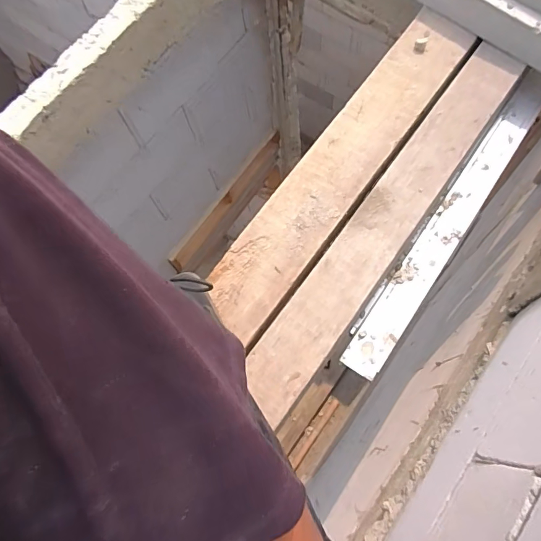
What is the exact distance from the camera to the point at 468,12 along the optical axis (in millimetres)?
994

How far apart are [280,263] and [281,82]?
1543 mm

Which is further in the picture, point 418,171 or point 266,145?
point 266,145

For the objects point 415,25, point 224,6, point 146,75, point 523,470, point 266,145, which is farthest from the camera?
point 266,145

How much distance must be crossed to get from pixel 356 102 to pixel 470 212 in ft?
1.151

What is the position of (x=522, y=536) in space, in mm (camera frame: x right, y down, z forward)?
(232, 245, 359)

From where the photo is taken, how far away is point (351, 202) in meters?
0.886

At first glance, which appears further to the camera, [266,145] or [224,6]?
[266,145]

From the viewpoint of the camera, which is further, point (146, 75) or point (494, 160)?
point (146, 75)

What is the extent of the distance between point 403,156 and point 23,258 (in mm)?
904

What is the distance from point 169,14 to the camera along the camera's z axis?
4.486 feet

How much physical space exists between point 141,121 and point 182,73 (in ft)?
0.799

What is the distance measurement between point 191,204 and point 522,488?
1745 mm

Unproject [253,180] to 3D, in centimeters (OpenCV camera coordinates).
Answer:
(-8.3, -49.6, 245.4)

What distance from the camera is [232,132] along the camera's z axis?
2072mm

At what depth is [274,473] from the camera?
0.179 metres

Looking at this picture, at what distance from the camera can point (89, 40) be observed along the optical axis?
4.099ft

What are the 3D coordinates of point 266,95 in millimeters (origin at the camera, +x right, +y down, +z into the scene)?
(-8, -854, 2171)

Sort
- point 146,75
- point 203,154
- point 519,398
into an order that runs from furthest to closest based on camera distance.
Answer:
point 203,154
point 146,75
point 519,398

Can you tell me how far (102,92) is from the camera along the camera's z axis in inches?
51.09

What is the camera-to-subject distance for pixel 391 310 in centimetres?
85.7

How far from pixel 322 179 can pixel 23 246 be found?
82.6 centimetres

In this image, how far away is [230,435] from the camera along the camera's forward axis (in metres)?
0.164
